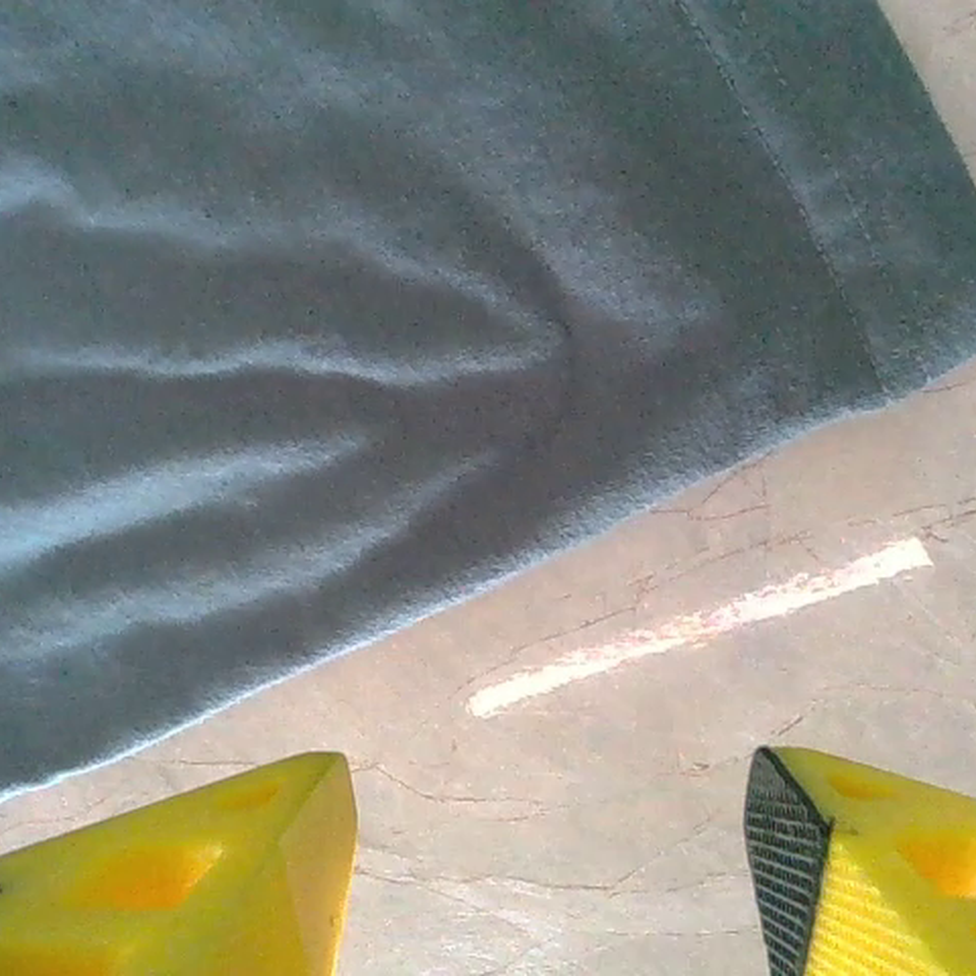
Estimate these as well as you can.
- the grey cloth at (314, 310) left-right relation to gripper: left
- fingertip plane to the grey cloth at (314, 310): 0.080 m
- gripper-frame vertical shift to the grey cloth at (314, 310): 0.037 m up
